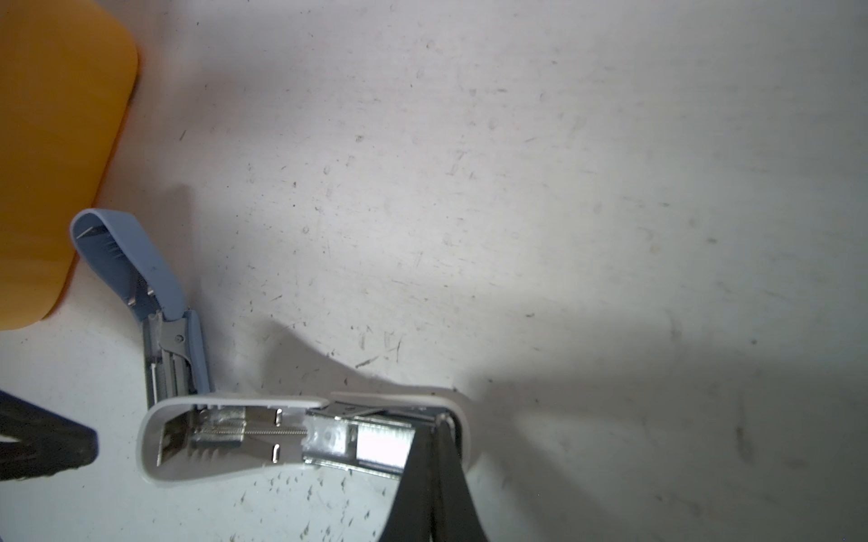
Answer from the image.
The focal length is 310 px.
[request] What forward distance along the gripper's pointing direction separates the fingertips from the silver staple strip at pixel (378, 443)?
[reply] 0.9 cm
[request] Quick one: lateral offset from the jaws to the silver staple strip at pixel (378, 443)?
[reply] Left: 1.8 cm
